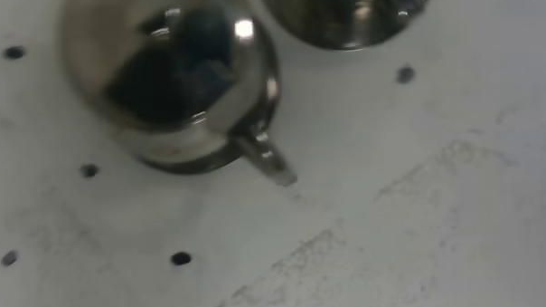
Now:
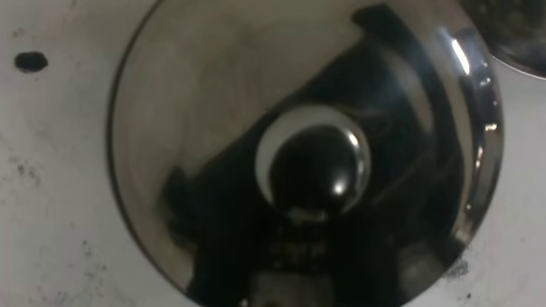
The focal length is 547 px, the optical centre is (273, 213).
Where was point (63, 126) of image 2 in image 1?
[30, 100]
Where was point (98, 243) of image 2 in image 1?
[50, 174]
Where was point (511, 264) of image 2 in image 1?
[317, 177]
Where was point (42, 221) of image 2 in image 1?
[14, 161]
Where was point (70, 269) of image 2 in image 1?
[31, 192]
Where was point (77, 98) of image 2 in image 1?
[39, 82]
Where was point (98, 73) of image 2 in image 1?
[53, 67]
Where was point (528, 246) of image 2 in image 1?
[327, 165]
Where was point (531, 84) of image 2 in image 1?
[319, 66]
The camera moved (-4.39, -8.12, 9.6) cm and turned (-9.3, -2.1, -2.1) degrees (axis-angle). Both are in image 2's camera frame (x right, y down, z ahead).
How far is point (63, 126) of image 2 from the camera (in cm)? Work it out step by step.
In image 1: (30, 100)
Lens distortion: small
Without the rotation = (30, 100) rotated by (9.3, 2.1, 2.1) degrees = (48, -3)
Shift in y = -3 - 126 = -129 px
Pixels from centre = -3 - 213 = -216 px
Depth = (focal length × move down - pixels from centre × move ahead) / shift = (547 × (-8.12) - (-216) × 9.6) / (-129) = (-4441.64 - (-2073.6)) / (-129) = -2368.04 / (-129) = 18.4 cm
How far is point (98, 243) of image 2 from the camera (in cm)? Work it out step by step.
In image 1: (50, 174)
Lens distortion: small
Without the rotation = (50, 174) rotated by (9.3, 2.1, 2.1) degrees = (71, 76)
Shift in y = 76 - 243 = -167 px
Pixels from centre = 76 - 213 = -137 px
Depth = (focal length × move down - pixels from centre × move ahead) / shift = (547 × (-8.12) - (-137) × 9.6) / (-167) = (-4441.64 - (-1315.2)) / (-167) = -3126.44 / (-167) = 18.7 cm
